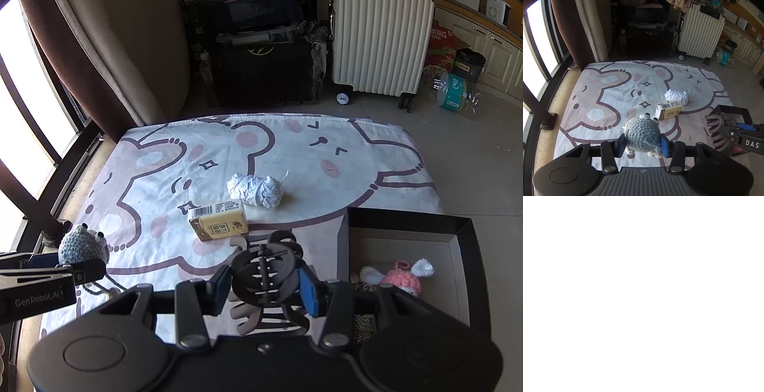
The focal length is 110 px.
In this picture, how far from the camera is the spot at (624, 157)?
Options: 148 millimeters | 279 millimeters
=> 279 millimeters
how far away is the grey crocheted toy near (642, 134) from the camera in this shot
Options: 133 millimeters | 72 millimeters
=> 133 millimeters
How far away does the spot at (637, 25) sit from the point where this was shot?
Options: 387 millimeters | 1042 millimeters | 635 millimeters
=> 635 millimeters
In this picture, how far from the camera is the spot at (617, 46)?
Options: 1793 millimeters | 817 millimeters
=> 817 millimeters
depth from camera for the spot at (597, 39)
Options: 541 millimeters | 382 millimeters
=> 382 millimeters
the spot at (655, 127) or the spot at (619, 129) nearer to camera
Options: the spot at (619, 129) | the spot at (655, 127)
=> the spot at (655, 127)
